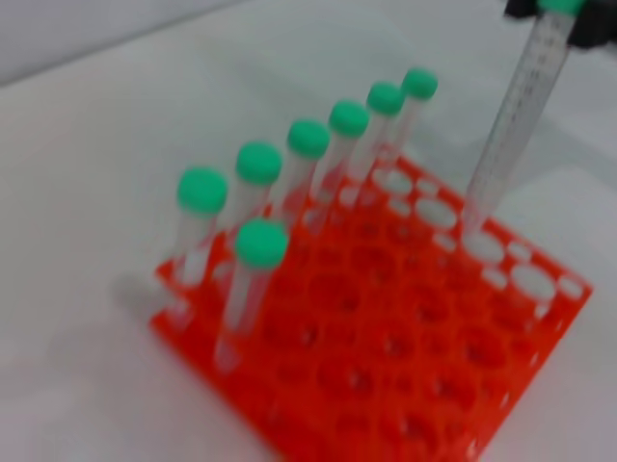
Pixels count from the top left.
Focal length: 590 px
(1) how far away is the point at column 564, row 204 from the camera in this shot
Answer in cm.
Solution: Roughly 50.8 cm.
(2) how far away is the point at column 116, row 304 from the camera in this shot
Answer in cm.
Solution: Roughly 32.5 cm.
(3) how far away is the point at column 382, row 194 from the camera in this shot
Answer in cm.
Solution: Roughly 37.5 cm.
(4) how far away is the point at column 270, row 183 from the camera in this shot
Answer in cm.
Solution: Roughly 26.4 cm.
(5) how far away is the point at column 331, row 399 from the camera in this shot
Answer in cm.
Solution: Roughly 26.8 cm.
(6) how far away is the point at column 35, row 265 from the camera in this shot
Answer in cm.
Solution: Roughly 32.8 cm.
